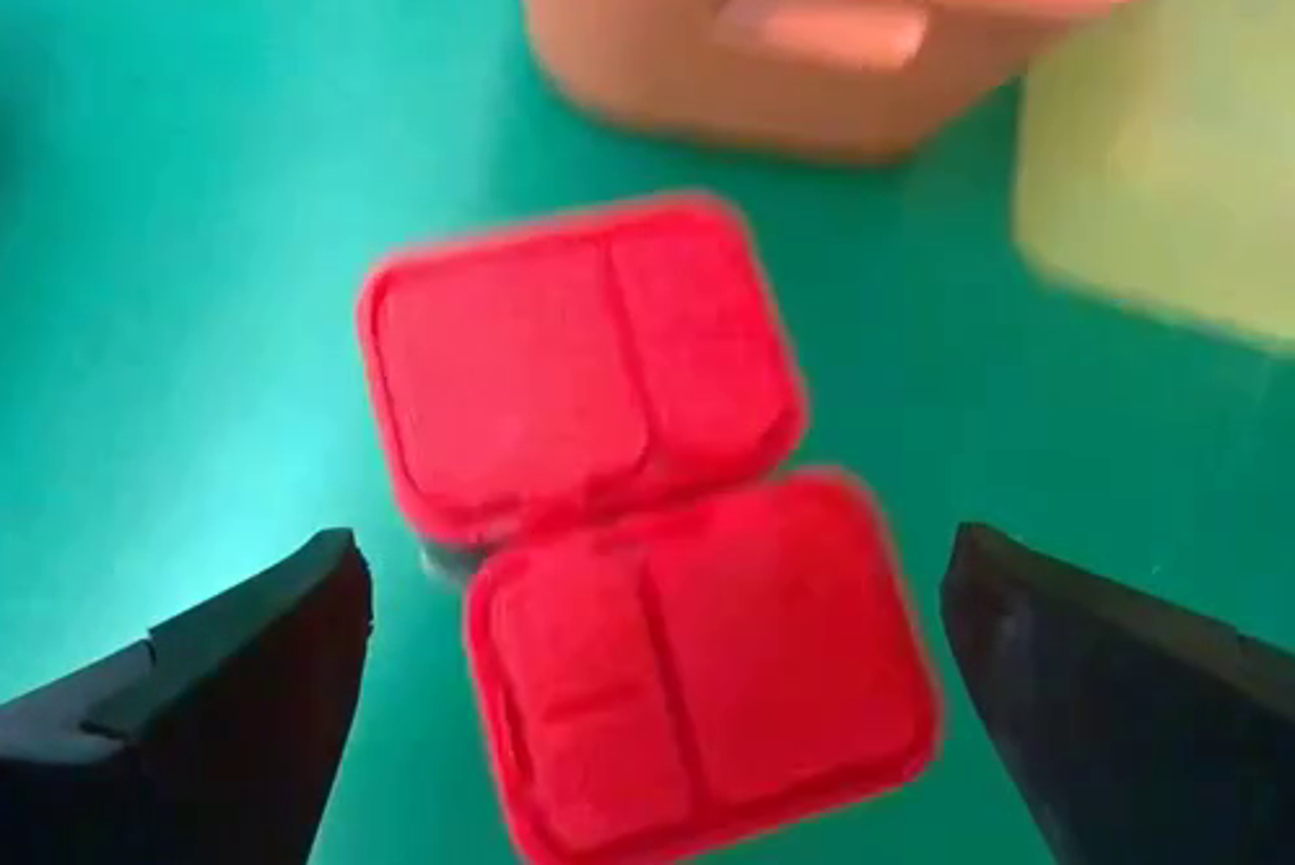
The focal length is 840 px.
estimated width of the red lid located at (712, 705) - 7 cm.
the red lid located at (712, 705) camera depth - 12 cm.
